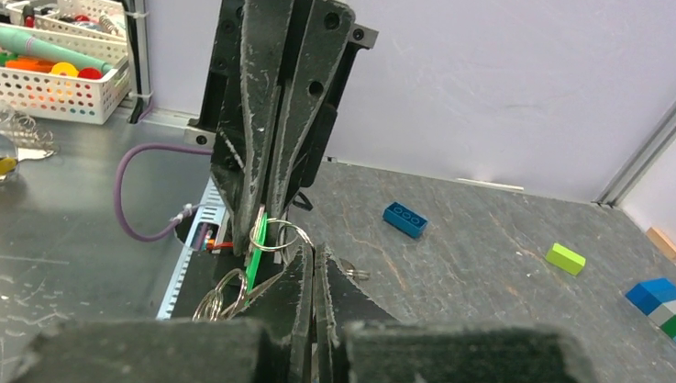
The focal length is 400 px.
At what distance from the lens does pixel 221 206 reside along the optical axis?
57.9 centimetres

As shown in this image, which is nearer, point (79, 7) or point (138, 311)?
point (138, 311)

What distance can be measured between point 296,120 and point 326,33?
0.044m

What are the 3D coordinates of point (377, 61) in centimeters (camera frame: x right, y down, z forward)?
(7.0, -23.4, 72.6)

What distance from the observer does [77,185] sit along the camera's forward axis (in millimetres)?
543

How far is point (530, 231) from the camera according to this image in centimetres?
71.3

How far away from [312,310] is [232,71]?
149mm

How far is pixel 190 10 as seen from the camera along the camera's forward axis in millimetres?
655

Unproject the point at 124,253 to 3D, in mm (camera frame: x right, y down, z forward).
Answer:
(-262, 76, 469)

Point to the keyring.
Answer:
[284,222]

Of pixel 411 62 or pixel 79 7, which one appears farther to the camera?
pixel 79 7

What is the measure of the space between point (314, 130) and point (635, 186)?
36.47 inches

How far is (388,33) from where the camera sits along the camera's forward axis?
69.9 centimetres

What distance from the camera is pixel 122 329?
0.033 meters

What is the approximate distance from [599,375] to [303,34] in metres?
0.546

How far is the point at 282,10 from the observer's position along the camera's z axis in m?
0.180

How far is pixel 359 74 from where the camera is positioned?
74.0 cm

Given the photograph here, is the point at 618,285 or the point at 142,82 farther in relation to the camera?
the point at 142,82
